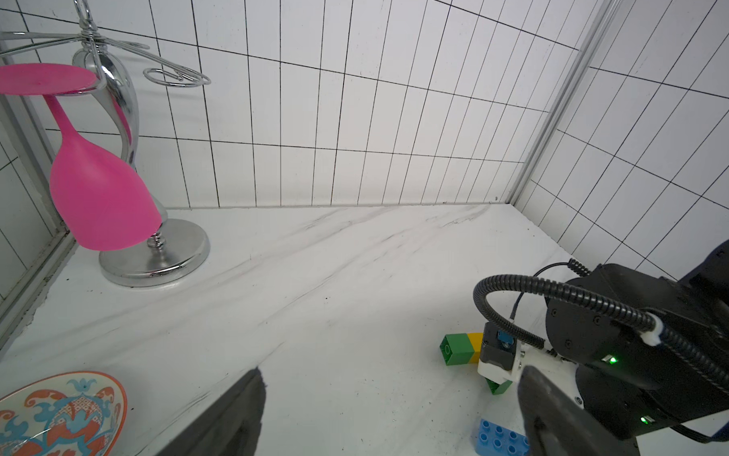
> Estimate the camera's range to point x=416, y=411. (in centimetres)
About 36.0 cm
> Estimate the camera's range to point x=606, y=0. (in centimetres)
About 62.7 cm
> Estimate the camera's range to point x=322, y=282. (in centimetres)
About 49.8 cm
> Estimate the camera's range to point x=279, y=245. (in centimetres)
About 55.0 cm
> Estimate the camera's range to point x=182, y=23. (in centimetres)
About 44.3 cm
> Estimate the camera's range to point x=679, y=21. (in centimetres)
About 53.2 cm
